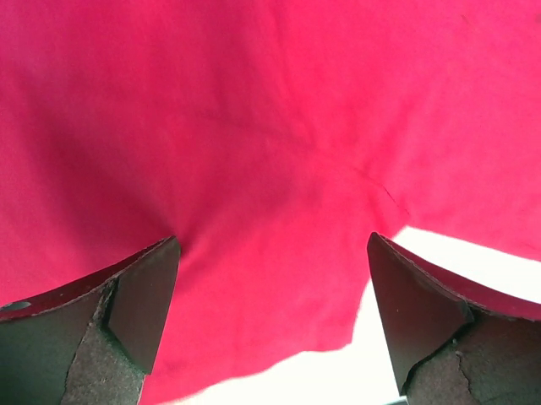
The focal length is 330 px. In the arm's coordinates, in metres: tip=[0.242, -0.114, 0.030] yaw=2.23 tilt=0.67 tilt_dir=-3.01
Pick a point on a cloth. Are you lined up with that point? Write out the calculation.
Cloth: pixel (269, 132)
Going straight down, the gripper lands at: (256, 228)
Offset right in the picture ≈ 0.005 m
Offset up in the picture ≈ 0.048 m
Picture right, in the arm's axes = (cos(yaw), sin(yaw)) = (cos(2.23), sin(2.23)) = (-0.612, 0.790)
Picture up, in the arm's axes = (-sin(yaw), cos(yaw)) = (-0.790, -0.612)
Move = offset right · picture right + offset up · picture up = 0.005 · (-0.612, 0.790) + 0.048 · (-0.790, -0.612) = (-0.041, -0.025) m
Goal = tip + move = (0.242, -0.114) + (-0.041, -0.025) = (0.201, -0.139) m
Distance to move = √((-0.041)² + (-0.025)²) = 0.048 m
Lined up (within 0.02 m)? 0.048 ≥ 0.02, so no
